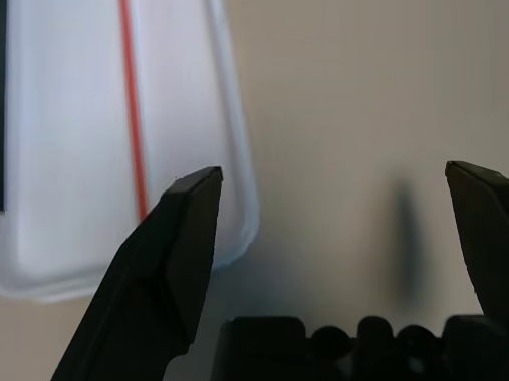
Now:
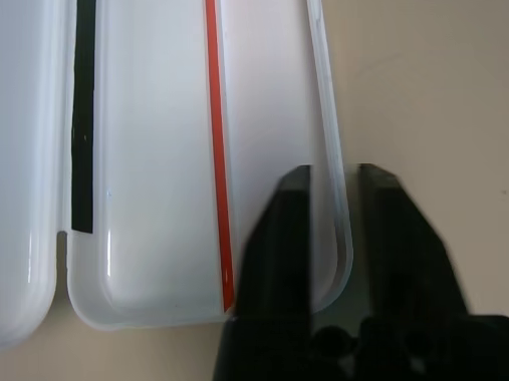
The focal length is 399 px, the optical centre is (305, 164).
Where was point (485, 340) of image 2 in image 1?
on the gripper
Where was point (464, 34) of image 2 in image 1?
out of view
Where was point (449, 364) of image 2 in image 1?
on the gripper
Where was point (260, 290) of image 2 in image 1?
on the gripper
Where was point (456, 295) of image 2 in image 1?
on the gripper
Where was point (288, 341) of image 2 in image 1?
on the gripper
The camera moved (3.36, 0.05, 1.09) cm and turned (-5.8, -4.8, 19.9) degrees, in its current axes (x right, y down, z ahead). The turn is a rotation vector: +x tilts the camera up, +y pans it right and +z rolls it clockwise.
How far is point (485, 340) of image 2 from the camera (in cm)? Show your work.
Same point in image 1: it moves with the camera, so can't triangulate
Depth by eye ≈ 6.0 cm
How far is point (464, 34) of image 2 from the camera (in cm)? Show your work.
Same point in image 1: out of view, so can't triangulate
Depth by eye ≈ 13.7 cm
